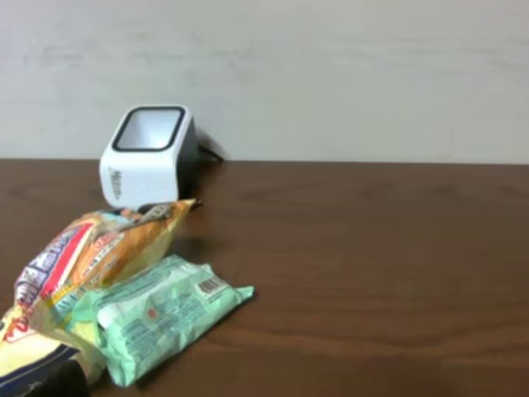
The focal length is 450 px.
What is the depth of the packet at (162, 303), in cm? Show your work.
True size: about 6.4 cm
Opposite edges: (142, 273), (189, 344)
Size in pixels = sqrt((189 - 142)^2 + (344 - 273)^2) = 85 px
Depth = focal length * true size / size in pixels = 450 * 6.4 / 85 = 33.9 cm
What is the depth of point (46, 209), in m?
0.520
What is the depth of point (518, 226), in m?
0.455
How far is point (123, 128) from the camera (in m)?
0.517
